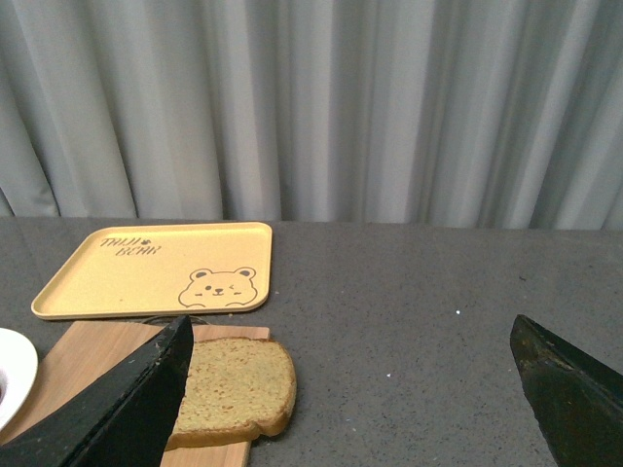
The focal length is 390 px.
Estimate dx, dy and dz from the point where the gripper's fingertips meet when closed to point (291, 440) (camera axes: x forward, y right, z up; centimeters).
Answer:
(24.4, -2.6, -15.8)

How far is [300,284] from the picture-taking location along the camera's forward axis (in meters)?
0.544

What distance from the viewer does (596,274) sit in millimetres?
571

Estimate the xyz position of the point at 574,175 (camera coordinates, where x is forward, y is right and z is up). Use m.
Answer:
(0.650, 0.445, 0.106)

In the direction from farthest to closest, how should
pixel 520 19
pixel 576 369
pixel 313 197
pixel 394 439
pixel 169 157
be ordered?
pixel 313 197
pixel 169 157
pixel 520 19
pixel 394 439
pixel 576 369

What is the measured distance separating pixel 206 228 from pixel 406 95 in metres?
0.399

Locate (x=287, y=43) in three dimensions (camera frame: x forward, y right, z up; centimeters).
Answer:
(60.2, -3.8, 30.5)

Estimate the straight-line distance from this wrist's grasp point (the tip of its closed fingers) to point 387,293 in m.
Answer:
0.442

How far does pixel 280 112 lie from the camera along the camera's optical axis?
65.6 cm

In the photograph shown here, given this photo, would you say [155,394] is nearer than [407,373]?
Yes

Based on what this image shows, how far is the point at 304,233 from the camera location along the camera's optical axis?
2.225 feet

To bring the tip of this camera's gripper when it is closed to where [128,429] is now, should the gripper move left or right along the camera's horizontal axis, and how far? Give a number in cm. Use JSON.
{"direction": "left", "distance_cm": 4.2}

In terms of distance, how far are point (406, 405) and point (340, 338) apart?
10.9 cm

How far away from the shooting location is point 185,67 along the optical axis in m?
0.587

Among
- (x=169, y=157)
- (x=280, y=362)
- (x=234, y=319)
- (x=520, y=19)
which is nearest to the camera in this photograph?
(x=280, y=362)

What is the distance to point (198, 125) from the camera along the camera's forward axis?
2.088ft

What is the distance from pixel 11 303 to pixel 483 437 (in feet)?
1.940

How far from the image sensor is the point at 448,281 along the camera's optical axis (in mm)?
553

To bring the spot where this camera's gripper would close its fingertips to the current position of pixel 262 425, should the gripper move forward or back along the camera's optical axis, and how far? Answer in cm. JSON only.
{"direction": "forward", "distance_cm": 23.2}

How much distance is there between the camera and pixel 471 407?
1.230ft

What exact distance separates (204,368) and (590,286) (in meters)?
0.530

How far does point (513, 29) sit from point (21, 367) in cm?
73.7

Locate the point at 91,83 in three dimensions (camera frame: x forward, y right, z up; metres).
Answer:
(0.595, -0.342, 0.241)

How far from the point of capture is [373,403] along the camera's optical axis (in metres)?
0.379

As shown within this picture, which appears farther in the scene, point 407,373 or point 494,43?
point 494,43

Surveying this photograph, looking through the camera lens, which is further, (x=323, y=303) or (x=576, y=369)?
(x=323, y=303)

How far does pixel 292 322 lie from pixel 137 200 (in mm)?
425
